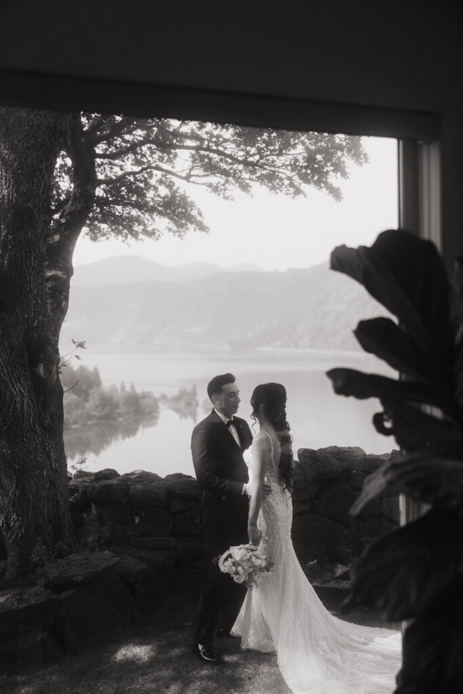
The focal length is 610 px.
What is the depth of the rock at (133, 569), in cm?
365.2
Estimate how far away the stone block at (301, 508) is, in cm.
422.7
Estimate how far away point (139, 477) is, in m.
4.285
